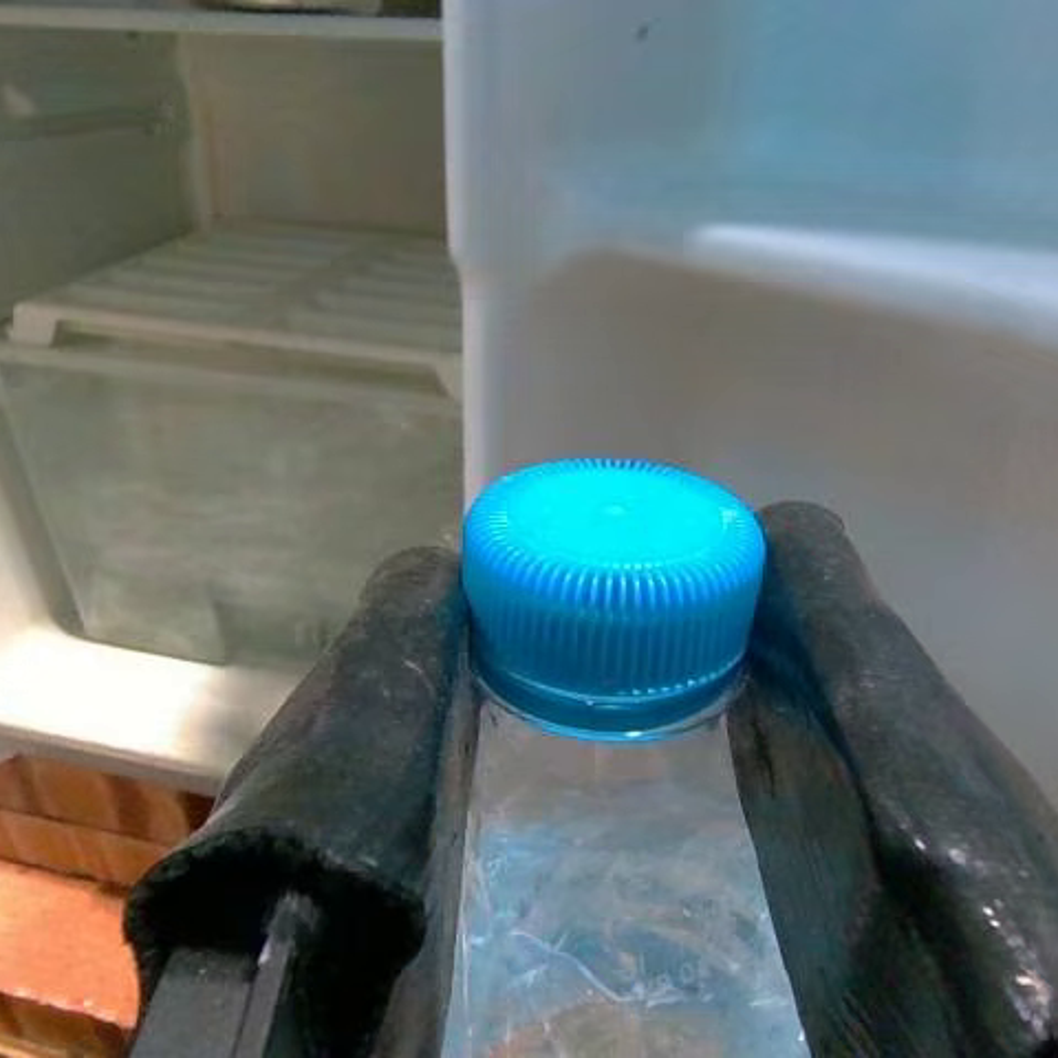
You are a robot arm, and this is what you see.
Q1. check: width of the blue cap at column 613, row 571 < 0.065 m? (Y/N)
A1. Y.

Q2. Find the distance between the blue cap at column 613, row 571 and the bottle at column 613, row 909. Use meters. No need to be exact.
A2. 0.05 m.

